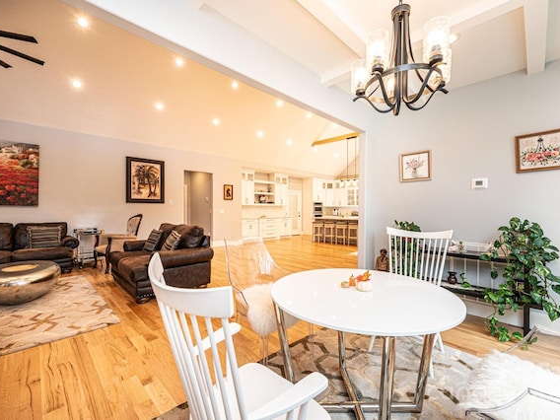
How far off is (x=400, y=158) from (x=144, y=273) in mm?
3644

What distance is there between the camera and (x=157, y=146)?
240 inches

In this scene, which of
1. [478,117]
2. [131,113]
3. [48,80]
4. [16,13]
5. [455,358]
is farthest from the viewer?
[131,113]

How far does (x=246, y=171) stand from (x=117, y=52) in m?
4.63

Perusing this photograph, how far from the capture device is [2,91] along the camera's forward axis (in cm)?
413

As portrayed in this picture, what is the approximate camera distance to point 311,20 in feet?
6.55

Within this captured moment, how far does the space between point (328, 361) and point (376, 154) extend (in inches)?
112

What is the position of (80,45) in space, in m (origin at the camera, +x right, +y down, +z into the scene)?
(-3.03, -2.50, 3.78)

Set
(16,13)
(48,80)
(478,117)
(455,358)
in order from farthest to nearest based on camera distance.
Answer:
1. (48,80)
2. (16,13)
3. (478,117)
4. (455,358)

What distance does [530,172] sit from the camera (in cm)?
237

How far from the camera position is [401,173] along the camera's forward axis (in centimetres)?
330

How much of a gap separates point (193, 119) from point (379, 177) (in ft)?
14.9

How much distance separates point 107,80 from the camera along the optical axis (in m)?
4.45

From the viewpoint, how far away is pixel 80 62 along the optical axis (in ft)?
13.2

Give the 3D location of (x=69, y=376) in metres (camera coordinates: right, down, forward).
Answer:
(-1.45, 1.15, 1.72)

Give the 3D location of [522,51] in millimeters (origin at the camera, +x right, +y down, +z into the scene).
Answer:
(2242, -1462, 2181)

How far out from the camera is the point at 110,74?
436 cm

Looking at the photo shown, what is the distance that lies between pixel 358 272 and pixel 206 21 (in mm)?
2208

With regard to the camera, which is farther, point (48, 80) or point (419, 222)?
point (48, 80)

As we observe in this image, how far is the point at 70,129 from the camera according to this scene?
4971 millimetres

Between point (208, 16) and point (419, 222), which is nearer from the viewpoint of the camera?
point (208, 16)

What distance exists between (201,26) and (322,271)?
205 centimetres

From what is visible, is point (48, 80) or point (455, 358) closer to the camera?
point (455, 358)
